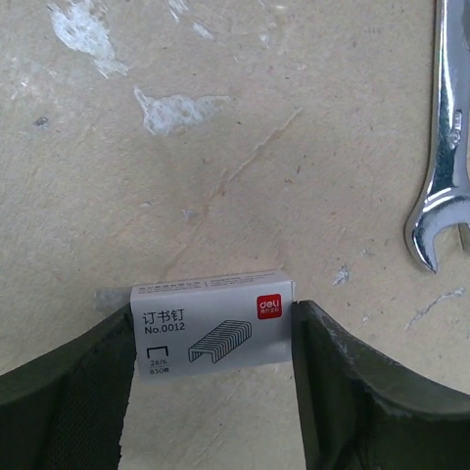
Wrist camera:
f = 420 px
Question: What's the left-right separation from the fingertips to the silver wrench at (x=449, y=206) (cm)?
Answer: right by 8.7

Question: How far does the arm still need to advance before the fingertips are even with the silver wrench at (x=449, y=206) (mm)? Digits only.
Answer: 37

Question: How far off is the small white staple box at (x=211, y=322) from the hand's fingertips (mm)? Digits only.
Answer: 10

